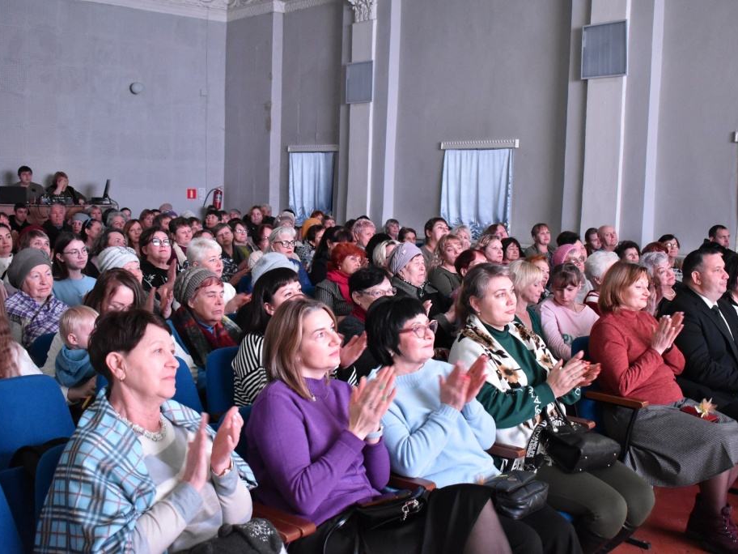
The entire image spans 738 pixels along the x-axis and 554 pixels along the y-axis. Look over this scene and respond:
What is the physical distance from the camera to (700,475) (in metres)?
3.31

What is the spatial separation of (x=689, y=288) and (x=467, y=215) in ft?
23.8

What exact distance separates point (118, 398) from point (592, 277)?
416 centimetres

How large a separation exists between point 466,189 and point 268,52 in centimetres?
547

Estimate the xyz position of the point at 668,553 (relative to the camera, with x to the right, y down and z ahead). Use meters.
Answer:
(1.34, 1.24, 3.33)

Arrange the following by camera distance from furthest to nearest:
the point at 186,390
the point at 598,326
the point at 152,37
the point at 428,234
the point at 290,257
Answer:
1. the point at 152,37
2. the point at 428,234
3. the point at 290,257
4. the point at 598,326
5. the point at 186,390

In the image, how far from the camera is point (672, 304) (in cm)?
396

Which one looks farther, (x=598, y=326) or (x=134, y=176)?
(x=134, y=176)

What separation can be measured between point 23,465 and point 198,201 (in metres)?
13.4

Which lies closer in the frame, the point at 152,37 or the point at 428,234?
the point at 428,234

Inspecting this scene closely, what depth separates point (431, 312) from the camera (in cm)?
492

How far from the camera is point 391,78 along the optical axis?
11923 millimetres

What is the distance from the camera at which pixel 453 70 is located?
11.1 meters

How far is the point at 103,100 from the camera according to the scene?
13.7 meters

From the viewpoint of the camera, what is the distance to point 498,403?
113 inches

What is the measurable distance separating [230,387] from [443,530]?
1.23 meters

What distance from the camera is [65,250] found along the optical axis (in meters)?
4.82

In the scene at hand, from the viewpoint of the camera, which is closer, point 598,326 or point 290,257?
point 598,326

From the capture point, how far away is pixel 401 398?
2606 mm

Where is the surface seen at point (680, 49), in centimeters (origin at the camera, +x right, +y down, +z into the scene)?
(371, -271, 880)

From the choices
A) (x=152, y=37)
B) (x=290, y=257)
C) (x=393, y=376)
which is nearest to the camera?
(x=393, y=376)

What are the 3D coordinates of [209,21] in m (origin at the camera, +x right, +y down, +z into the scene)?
(-3.18, -5.11, 14.80)

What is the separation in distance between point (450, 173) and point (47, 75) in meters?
7.47
